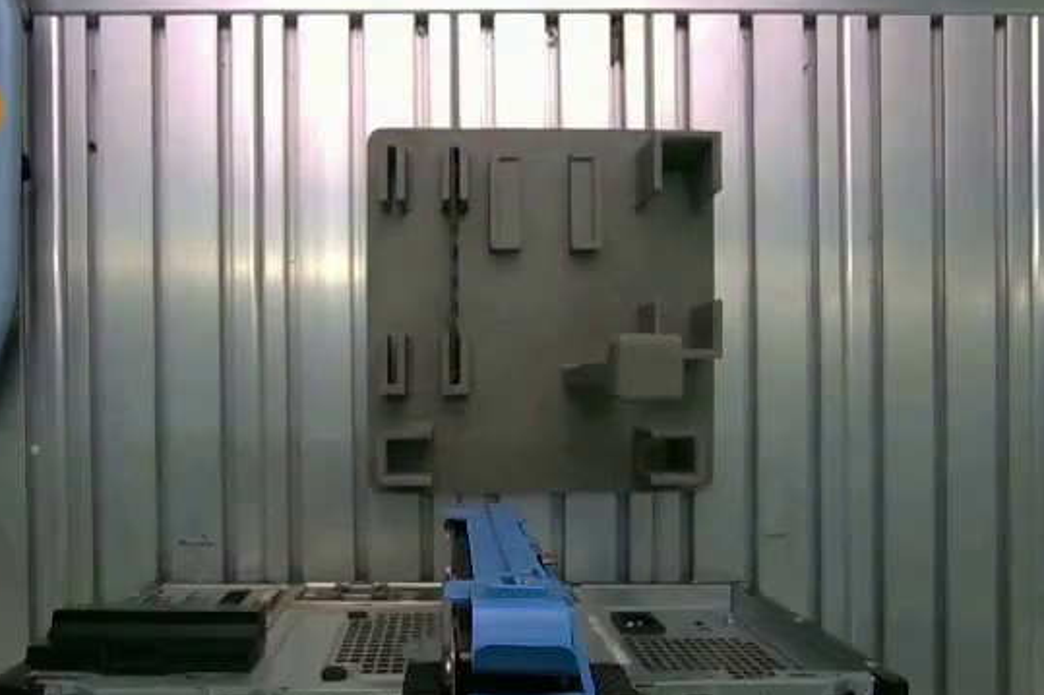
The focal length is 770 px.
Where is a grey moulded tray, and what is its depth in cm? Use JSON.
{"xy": [545, 316], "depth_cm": 45.9}
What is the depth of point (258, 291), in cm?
46.9
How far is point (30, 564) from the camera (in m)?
0.465
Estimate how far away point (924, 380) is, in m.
0.473
